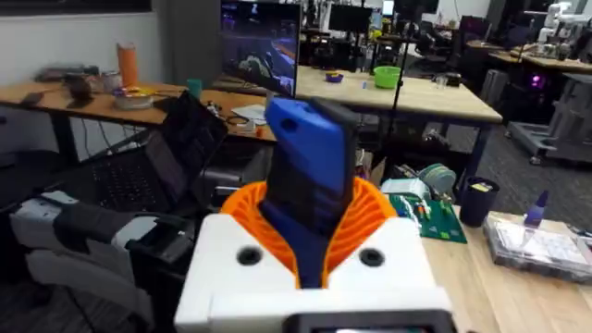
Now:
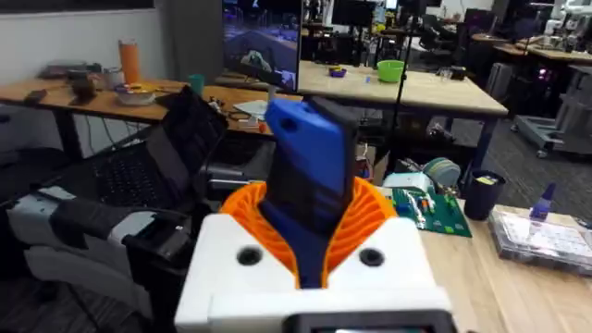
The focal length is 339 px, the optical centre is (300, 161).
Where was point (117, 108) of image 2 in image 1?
[114, 112]
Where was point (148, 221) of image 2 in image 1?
[151, 226]
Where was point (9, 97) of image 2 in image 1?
[6, 99]
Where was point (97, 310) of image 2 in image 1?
[93, 313]
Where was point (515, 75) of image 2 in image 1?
[509, 82]
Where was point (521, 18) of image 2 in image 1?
[515, 25]
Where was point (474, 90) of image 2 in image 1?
[468, 96]
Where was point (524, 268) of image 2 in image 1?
[519, 274]
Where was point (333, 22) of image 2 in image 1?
[330, 28]
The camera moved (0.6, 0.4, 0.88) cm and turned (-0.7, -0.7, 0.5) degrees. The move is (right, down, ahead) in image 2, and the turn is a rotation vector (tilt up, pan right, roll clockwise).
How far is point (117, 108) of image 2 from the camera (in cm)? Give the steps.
In image 1: (114, 112)
Lens distortion: small
Without the rotation = (114, 112) rotated by (0.7, 0.7, -0.5) degrees = (119, 110)
Disparity in x = 119 - 117 = 2 px, too small to triangulate
Depth by eye ≈ 151.6 cm
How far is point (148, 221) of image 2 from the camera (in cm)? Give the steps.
In image 1: (151, 226)
Lens distortion: small
Without the rotation = (151, 226) rotated by (0.7, 0.7, -0.5) degrees = (157, 223)
Disparity in x = 157 - 148 = 9 px, too small to triangulate
Depth by eye ≈ 39.5 cm
